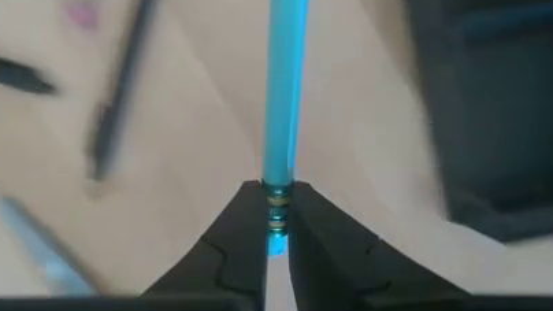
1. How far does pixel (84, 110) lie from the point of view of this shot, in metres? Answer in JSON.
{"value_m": 0.243}
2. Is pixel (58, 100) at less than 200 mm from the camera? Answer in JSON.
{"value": false}
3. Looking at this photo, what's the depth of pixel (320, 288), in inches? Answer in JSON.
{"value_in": 3.0}
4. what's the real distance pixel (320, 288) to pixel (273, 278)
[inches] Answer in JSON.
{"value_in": 0.6}
